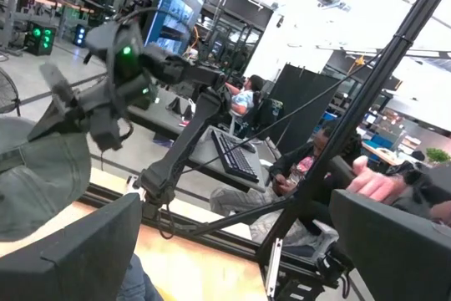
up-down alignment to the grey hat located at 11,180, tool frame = down 100 mm
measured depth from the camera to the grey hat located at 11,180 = 357 mm
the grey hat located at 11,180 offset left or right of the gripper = left 272 mm
